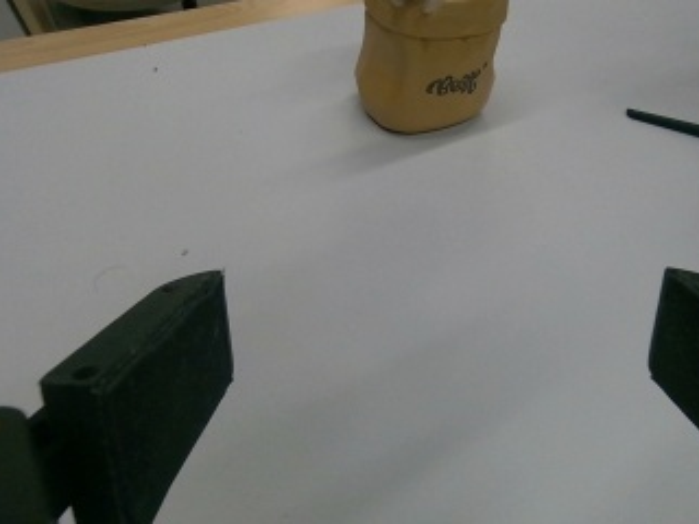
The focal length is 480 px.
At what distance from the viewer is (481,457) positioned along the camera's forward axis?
6.48 inches

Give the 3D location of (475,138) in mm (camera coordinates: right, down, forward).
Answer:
(77, -76, 284)

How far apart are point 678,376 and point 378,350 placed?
122 millimetres

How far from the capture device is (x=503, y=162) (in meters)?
0.269

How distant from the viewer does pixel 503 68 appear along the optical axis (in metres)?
0.337

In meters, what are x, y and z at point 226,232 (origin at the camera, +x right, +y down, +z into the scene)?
(-0.059, -0.014, 0.237)

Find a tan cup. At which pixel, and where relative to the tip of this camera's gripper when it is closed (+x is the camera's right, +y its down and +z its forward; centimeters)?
(431, 66), offset (2.4, -11.2, 13.9)

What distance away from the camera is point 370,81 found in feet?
0.897

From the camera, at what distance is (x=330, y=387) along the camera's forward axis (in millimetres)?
184

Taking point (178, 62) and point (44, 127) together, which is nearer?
point (44, 127)

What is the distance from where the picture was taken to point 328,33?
369 millimetres

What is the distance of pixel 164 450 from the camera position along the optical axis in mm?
75

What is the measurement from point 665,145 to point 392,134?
0.172 m

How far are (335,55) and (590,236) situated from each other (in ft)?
0.736

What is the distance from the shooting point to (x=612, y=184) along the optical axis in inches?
10.08

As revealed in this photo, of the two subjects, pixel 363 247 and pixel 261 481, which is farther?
pixel 363 247

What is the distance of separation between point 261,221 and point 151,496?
0.589 ft

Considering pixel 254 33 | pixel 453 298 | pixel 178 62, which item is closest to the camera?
pixel 453 298
